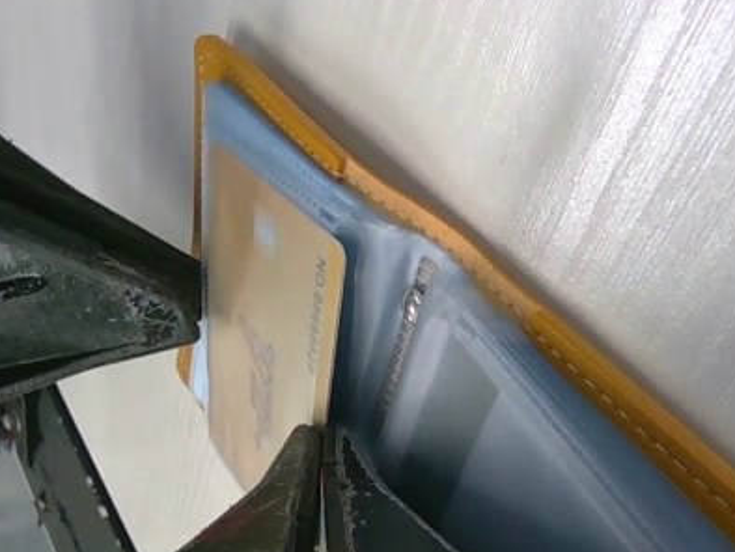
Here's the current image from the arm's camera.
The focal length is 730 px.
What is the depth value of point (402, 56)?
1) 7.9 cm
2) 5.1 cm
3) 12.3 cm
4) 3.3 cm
3
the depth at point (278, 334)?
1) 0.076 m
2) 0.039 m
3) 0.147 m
3
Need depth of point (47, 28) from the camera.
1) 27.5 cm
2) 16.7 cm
1
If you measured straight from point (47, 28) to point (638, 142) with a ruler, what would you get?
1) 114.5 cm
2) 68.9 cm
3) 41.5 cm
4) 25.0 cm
4
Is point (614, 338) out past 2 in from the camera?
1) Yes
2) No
1
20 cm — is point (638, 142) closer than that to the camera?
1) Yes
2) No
1
